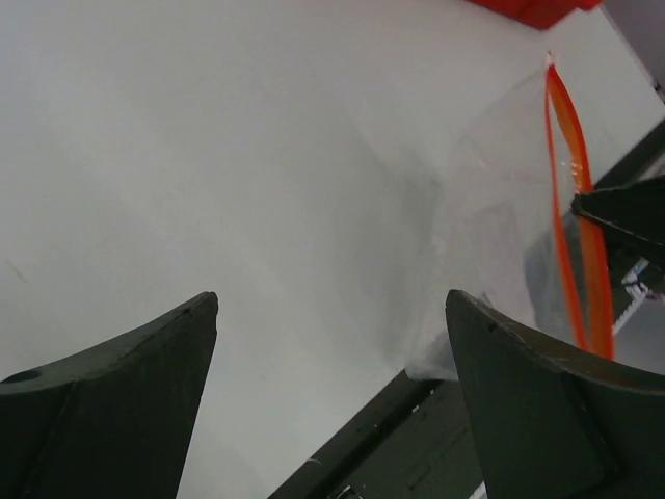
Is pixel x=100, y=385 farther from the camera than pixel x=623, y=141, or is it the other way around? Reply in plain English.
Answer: Pixel x=623, y=141, I'd say.
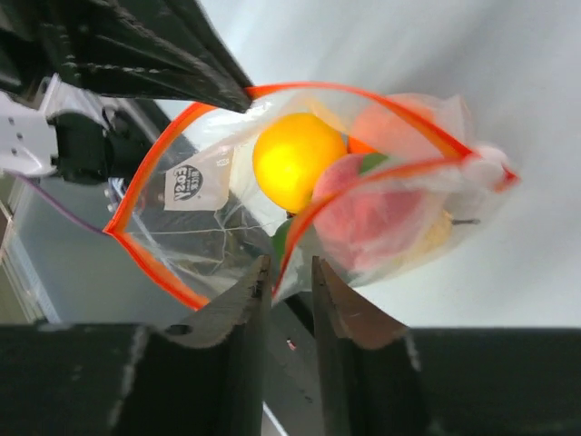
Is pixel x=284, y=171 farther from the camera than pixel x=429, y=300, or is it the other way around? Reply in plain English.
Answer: Pixel x=429, y=300, I'd say.
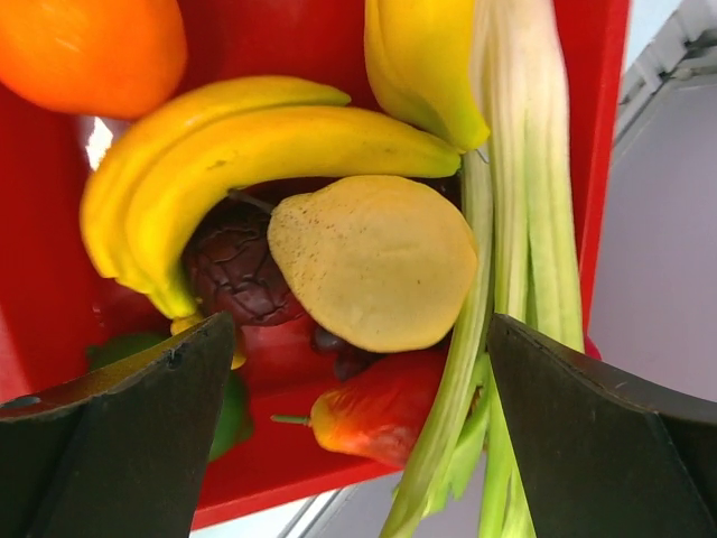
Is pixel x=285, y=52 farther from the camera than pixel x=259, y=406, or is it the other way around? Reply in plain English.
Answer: Pixel x=259, y=406, I'd say.
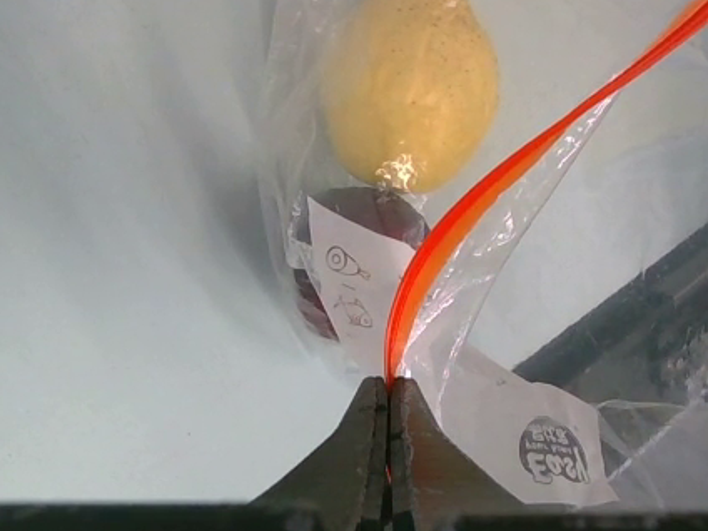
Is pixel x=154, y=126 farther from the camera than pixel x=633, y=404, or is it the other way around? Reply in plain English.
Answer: Pixel x=633, y=404, I'd say.
